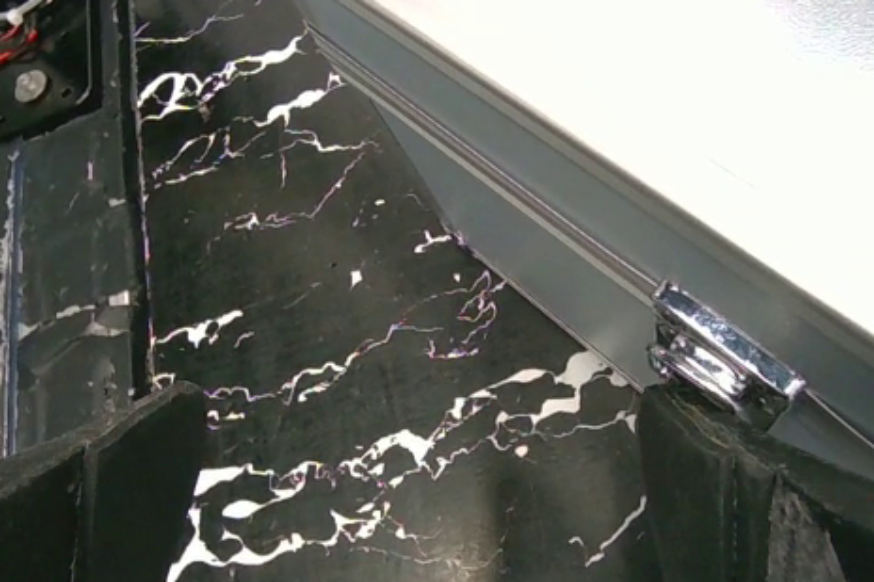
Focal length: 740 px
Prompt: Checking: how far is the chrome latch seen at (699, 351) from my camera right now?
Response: Somewhere near 12.1 centimetres.

